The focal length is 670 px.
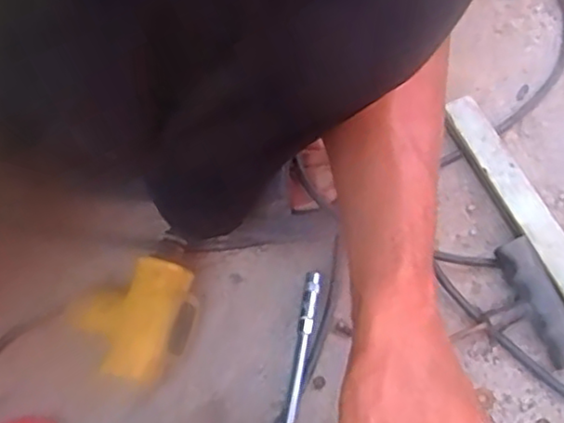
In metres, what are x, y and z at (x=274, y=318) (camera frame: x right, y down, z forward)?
(-0.005, 0.081, 0.502)

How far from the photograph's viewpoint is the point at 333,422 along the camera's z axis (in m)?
0.454

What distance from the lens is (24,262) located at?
53.5 cm

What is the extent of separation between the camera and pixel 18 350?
1.584 feet

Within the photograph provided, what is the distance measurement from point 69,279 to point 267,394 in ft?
0.605

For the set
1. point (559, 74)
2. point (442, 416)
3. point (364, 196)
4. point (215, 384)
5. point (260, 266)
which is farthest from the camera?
point (559, 74)

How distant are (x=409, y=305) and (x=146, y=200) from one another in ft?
0.943

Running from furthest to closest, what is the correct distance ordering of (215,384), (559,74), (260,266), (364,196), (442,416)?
(559,74) → (260,266) → (215,384) → (364,196) → (442,416)

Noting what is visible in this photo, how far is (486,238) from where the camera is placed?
1.710ft

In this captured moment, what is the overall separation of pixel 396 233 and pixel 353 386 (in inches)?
3.10

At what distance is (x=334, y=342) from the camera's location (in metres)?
0.485

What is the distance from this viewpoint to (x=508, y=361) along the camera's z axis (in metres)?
0.470

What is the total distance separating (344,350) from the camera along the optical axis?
47.9cm

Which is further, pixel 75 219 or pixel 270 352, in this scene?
pixel 75 219

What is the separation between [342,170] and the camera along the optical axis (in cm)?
37.4

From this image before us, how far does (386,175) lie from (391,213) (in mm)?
20

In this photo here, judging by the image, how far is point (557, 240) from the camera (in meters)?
0.489

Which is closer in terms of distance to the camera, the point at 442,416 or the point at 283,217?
the point at 442,416

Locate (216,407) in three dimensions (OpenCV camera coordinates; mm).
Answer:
(-46, 139, 468)

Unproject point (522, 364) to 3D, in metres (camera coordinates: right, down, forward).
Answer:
(0.171, 0.109, 0.466)

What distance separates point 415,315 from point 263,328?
0.615 ft

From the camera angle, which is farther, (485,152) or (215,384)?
(485,152)

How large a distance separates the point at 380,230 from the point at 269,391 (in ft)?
0.609
